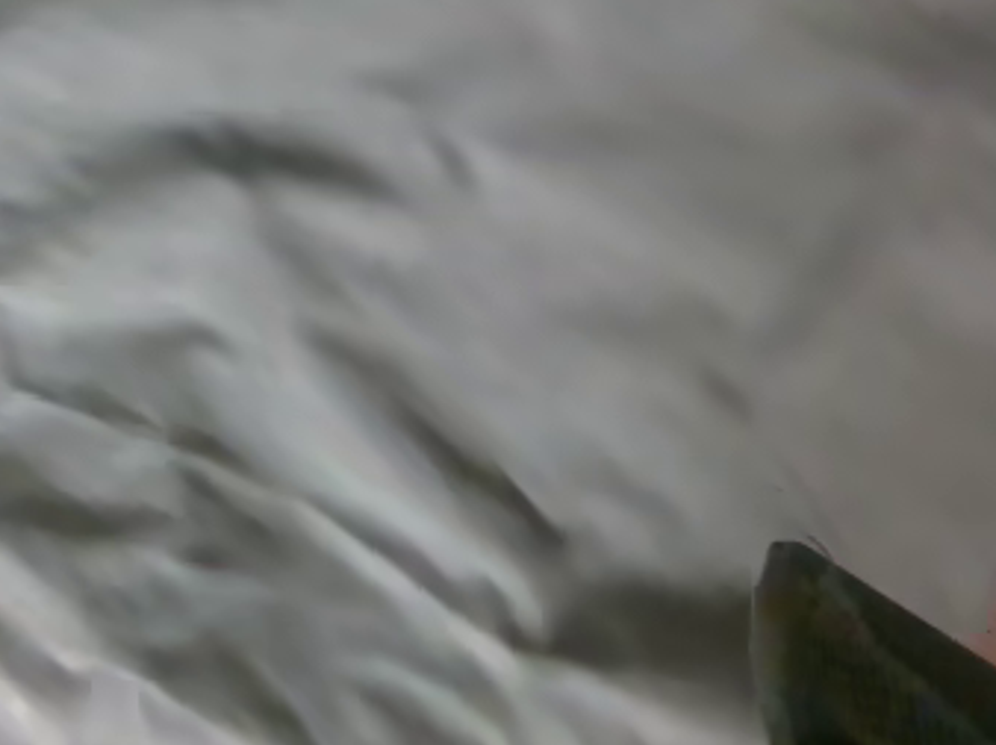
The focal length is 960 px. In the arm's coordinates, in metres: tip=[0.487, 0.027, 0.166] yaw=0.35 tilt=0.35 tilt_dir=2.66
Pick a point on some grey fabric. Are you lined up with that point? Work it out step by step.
Grey fabric: at (325, 178)
Spot straight below the gripper: (523, 287)
Offset right in the picture ≈ -0.056 m
Offset up in the picture ≈ 0.028 m
Picture right, in the arm's axes = (cos(yaw), sin(yaw)) = (cos(0.35), sin(0.35)) = (0.939, 0.343)
Picture up, in the arm's axes = (-sin(yaw), cos(yaw)) = (-0.343, 0.939)
Move = offset right × picture right + offset up × picture up = -0.056 × (0.939, 0.343) + 0.028 × (-0.343, 0.939) = (-0.062, 0.007) m
New position = tip + move = (0.487, 0.027) + (-0.062, 0.007) = (0.425, 0.034) m
Distance to move = √((-0.062)² + 0.007²) = 0.062 m
Lined up (within 0.02 m)? 0.062 ≥ 0.02, so no
